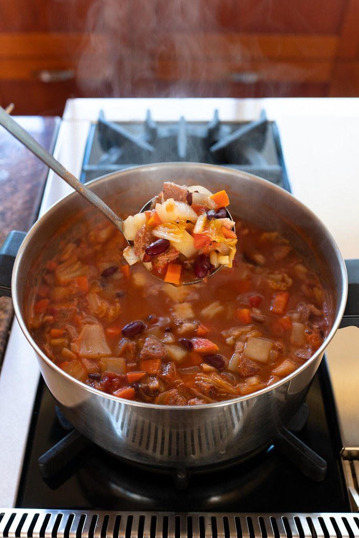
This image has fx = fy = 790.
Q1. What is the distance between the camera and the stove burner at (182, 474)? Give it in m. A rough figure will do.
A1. 0.62 metres

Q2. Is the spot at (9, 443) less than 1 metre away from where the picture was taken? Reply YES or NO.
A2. YES

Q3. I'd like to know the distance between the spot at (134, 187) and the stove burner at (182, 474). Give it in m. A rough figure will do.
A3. 0.28 metres

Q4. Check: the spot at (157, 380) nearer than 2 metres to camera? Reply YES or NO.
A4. YES

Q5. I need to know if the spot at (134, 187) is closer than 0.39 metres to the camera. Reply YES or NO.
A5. NO

